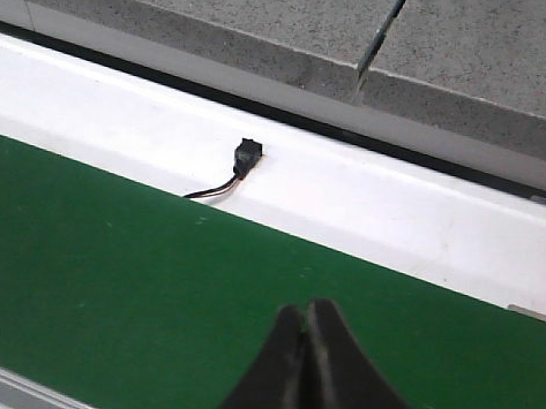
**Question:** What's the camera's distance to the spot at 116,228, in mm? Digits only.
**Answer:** 380

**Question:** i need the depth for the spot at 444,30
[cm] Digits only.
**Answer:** 49.8

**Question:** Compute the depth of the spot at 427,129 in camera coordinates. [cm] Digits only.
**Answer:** 49.0

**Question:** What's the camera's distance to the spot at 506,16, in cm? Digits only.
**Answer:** 51.5

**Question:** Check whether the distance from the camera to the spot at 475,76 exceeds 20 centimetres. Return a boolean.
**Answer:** True

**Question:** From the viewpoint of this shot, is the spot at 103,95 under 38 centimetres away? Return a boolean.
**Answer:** False

